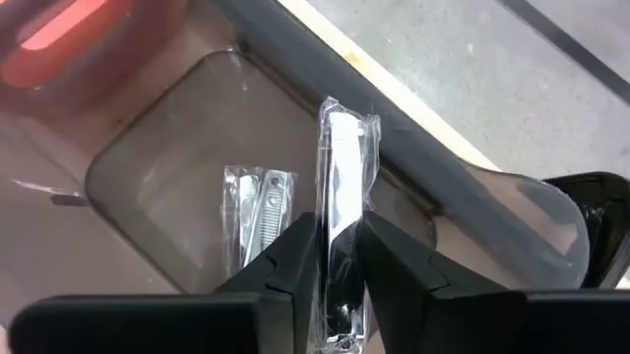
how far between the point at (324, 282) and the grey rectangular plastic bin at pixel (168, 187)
4.7 in
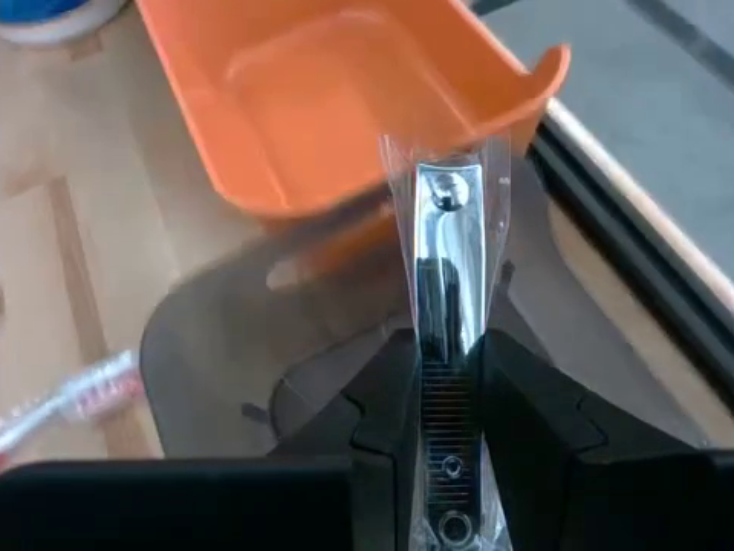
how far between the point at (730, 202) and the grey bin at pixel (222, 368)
51.8 in
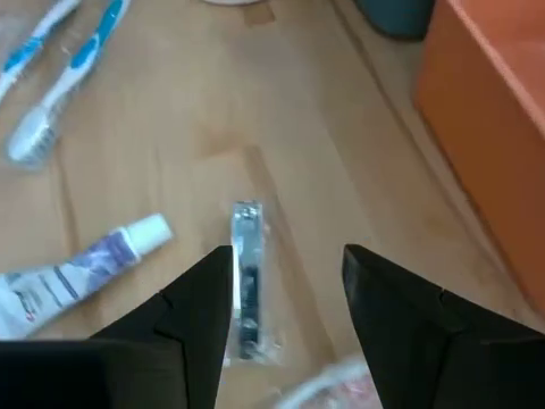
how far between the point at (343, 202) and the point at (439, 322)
6.1 in
